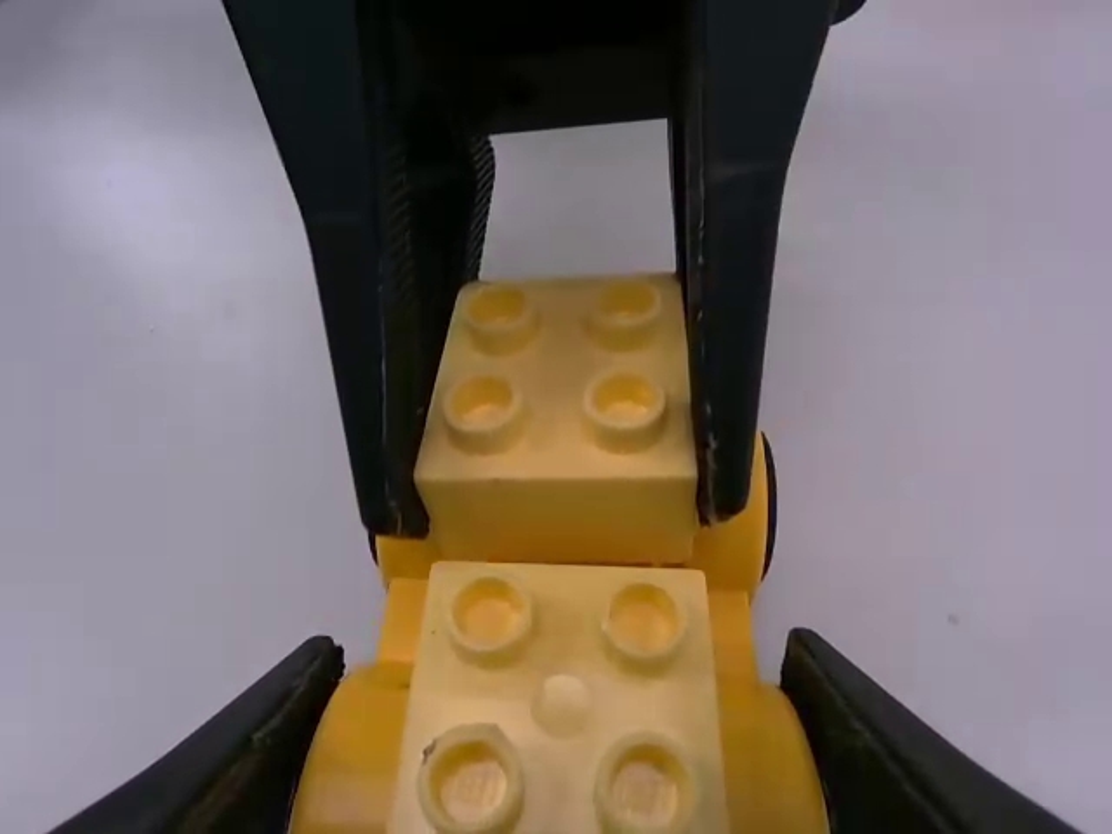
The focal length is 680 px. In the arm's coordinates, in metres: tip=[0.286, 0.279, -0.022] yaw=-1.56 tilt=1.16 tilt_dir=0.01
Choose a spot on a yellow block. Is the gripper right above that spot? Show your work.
Yellow block: pixel (560, 504)
Spot straight below the gripper: (563, 674)
Offset right in the image ≈ -0.001 m
Offset up in the image ≈ 0.006 m
Image right, in the arm's axes = (cos(yaw), sin(yaw)) = (cos(-1.56), sin(-1.56)) = (0.011, -1.000)
Image up, in the arm's axes = (-sin(yaw), cos(yaw)) = (1.000, 0.011)
Move = offset right · image right + offset up · image up = -0.001 · (0.011, -1.000) + 0.006 · (1.000, 0.011) = (0.006, 0.001) m
Goal = tip + move = (0.286, 0.279) + (0.006, 0.001) = (0.292, 0.280) m
Length of the move = √(0.006² + 0.001²) = 0.006 m
Lined up (within 0.02 m)? 0.006 < 0.02, so yes
